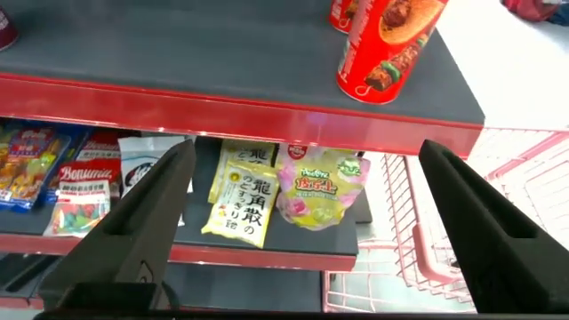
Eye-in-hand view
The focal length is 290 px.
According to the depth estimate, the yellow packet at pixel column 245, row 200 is 64.1 centimetres from the camera.
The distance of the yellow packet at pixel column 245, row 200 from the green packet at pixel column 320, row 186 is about 17.8 centimetres.
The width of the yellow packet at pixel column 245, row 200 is 11.7 centimetres.
